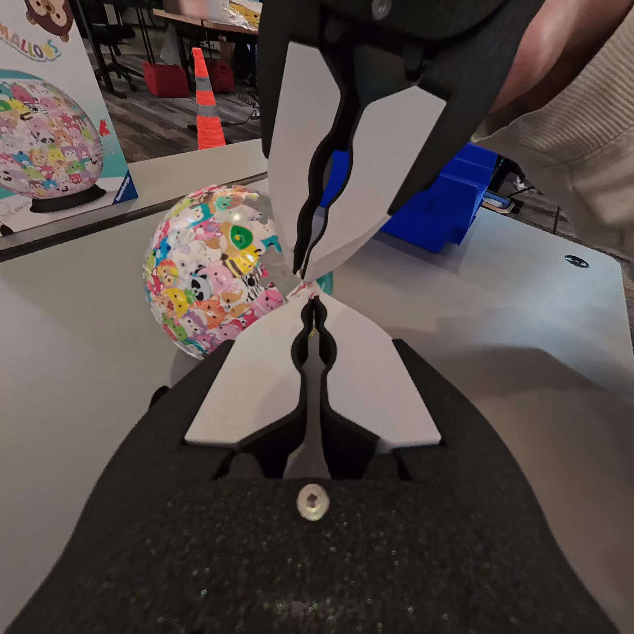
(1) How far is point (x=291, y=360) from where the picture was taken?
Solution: 8.6 cm
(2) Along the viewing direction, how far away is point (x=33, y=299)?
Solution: 24.8 cm
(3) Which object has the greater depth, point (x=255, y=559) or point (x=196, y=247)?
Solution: Point (x=196, y=247)
